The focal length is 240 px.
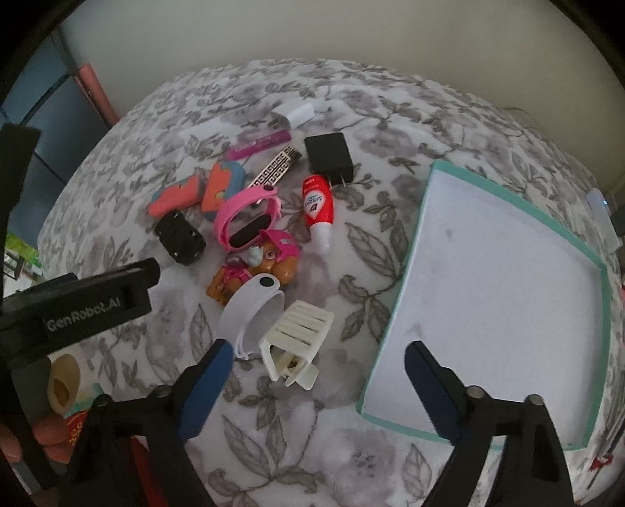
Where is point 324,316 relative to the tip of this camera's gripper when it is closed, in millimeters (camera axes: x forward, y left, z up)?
(31, -4, 9)

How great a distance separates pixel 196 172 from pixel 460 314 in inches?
13.15

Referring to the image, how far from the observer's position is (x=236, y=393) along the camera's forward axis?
0.17m

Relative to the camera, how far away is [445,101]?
11.30 inches

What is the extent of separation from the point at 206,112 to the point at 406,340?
1.541 ft

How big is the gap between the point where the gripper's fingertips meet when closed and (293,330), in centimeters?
2.0

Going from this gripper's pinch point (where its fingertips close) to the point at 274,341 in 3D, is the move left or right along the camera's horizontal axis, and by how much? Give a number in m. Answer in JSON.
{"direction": "left", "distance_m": 0.026}

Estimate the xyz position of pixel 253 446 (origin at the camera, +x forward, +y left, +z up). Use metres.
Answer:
(0.150, 0.050, -0.136)

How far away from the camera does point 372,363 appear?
0.17 metres

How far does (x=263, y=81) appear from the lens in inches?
13.97

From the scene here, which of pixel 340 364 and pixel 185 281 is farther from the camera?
pixel 185 281

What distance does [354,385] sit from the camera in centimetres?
16.4

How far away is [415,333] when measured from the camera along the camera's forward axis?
17.1 centimetres

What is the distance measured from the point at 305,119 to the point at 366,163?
0.372 feet

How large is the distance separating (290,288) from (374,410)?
0.386 feet

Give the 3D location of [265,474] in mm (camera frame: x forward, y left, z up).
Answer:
(139, 41, -159)

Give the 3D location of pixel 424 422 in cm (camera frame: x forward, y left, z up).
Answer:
(14.5, -8.2, -11.3)

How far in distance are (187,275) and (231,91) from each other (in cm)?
39.8

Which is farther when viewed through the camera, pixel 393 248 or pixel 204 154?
pixel 204 154

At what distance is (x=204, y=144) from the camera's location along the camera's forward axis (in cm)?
28.4

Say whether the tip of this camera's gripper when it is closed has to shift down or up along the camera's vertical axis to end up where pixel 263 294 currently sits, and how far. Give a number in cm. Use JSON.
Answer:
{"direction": "up", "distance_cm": 2.4}

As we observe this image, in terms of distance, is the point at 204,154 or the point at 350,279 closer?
the point at 350,279

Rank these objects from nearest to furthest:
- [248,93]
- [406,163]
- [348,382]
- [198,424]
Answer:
[198,424], [348,382], [406,163], [248,93]

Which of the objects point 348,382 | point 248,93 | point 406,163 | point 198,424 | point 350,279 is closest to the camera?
point 198,424

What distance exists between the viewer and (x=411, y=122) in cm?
26.5

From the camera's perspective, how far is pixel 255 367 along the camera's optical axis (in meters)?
0.17

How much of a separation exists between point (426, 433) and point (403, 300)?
0.10 metres
